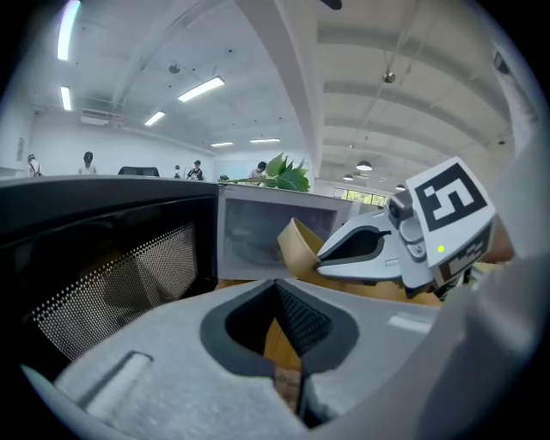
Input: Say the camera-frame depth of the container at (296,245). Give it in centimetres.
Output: 18.4 centimetres
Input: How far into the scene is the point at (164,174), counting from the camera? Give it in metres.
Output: 3.608 metres
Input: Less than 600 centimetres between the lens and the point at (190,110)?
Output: Yep
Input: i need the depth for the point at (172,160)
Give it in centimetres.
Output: 382.6 centimetres
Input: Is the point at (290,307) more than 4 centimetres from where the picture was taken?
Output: Yep
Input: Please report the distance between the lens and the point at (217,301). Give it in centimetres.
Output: 6.2 centimetres
